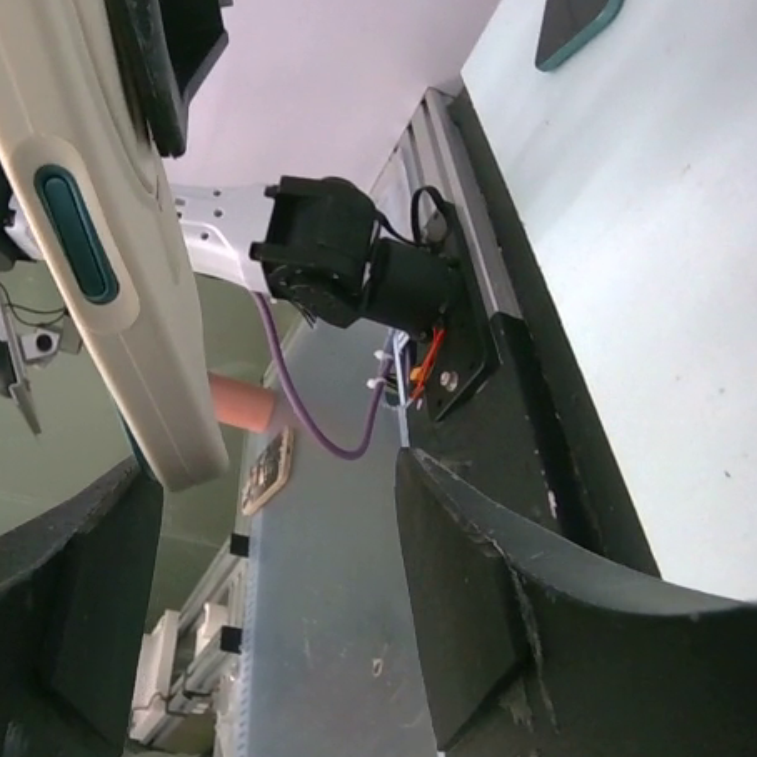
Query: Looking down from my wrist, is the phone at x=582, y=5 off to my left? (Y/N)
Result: N.
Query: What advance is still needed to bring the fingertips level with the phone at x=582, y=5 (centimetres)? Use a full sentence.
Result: The forward distance from the fingertips along the gripper's pointing direction to the phone at x=582, y=5 is 38 centimetres.
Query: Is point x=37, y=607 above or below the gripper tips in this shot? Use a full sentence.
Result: Point x=37, y=607 appears below the gripper tips in the shot.
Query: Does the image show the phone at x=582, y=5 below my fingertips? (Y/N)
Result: N.
